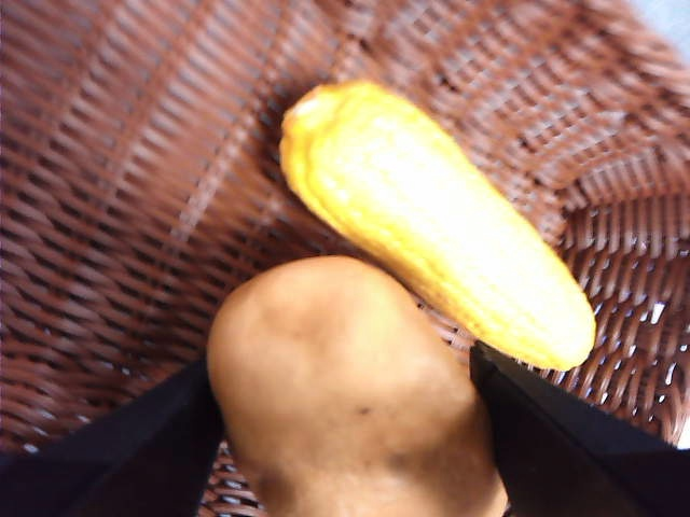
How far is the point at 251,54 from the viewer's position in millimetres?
155

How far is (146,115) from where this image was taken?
0.480 ft

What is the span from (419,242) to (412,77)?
73 mm

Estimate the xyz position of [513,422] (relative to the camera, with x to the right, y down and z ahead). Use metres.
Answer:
(0.034, 0.035, 0.105)

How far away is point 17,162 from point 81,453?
0.326 ft

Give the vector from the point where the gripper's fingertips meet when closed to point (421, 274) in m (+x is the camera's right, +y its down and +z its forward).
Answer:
(0.020, -0.022, 0.012)

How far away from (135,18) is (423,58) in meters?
0.092

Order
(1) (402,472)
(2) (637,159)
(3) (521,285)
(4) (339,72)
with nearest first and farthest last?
(1) (402,472) < (3) (521,285) < (4) (339,72) < (2) (637,159)

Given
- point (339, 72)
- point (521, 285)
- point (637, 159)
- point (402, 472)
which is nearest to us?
point (402, 472)

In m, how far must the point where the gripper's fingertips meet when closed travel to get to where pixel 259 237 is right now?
0.062

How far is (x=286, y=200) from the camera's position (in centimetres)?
17.4

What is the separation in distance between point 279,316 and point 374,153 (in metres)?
0.051

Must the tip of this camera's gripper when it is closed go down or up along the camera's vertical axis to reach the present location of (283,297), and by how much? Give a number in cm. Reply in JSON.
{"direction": "up", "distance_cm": 1.8}

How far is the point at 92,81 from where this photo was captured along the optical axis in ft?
0.456

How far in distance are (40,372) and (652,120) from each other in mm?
216

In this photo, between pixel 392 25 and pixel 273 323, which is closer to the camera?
pixel 273 323

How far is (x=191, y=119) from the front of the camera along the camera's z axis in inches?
5.98

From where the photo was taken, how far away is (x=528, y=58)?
0.163m

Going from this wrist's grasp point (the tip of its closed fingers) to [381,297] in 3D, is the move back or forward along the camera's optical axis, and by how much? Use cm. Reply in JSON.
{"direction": "back", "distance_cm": 2.5}

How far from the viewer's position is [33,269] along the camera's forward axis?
5.69 inches

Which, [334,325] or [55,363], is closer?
[334,325]

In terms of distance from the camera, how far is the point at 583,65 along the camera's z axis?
15.9 centimetres

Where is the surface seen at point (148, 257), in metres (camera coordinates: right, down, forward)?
(-0.065, 0.000, 0.155)

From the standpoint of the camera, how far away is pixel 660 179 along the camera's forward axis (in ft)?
0.618

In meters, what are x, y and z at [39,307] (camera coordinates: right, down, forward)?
(-0.093, 0.014, 0.146)

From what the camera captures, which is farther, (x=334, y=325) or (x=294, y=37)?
(x=294, y=37)

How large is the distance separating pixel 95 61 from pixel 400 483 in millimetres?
136
